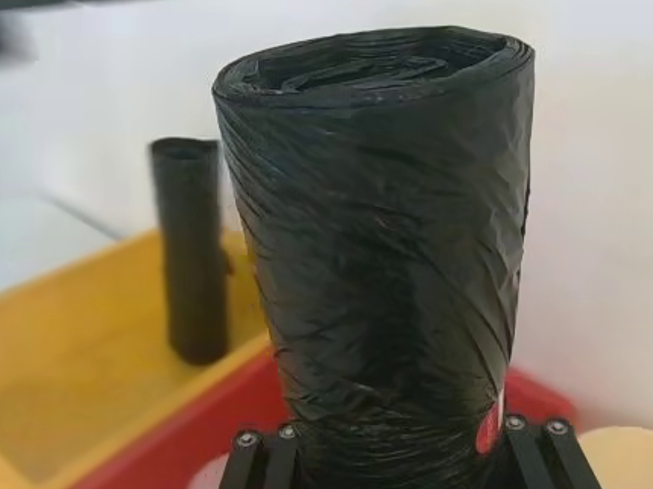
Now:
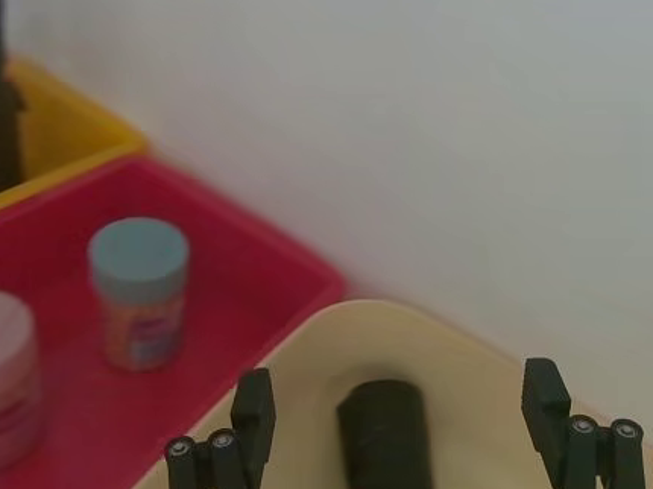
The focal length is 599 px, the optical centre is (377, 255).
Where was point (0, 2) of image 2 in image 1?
[218, 182]
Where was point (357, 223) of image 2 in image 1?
[579, 346]
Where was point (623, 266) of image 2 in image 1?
out of view
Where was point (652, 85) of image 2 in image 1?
out of view
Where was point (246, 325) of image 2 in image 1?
hidden
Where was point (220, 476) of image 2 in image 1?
on the gripper
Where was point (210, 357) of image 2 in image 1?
out of view
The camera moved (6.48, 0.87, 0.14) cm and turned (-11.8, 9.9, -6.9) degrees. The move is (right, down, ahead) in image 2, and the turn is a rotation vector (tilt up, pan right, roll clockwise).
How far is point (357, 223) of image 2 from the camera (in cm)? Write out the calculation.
In image 1: (579, 346)
Lens distortion: small
With the camera's turn undone = (579, 346) rotated by (11.8, -9.9, 6.9) degrees = (463, 237)
Disparity in x = 463 - 357 = 106 px
Pixels from centre = 463 - 377 = 86 px
Depth = (focal length × move right - pixels from centre × move ahead) / disparity = (599 × 6.48 - 86 × 0.14) / 106 = (3881.52 - 12.04) / 106 = 3869.48 / 106 = 36.5 cm
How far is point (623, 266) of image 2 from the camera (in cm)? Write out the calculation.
In image 1: out of view, so can't triangulate
Depth ≈ 28.4 cm
